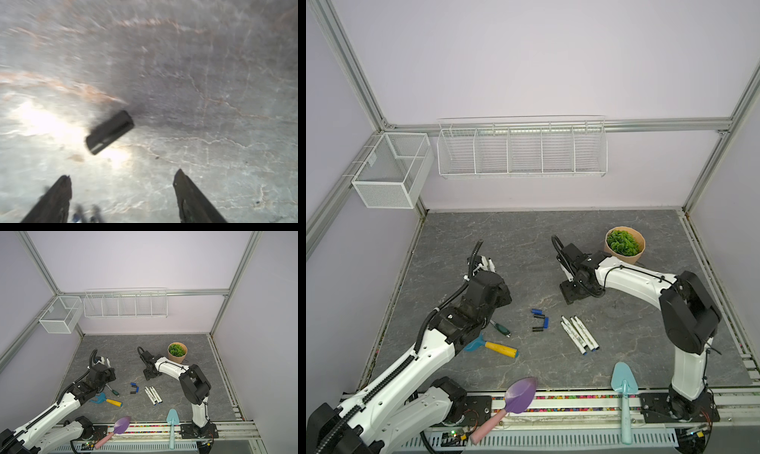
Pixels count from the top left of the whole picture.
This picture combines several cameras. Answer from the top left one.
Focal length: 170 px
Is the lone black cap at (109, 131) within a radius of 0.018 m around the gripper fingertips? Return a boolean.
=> false
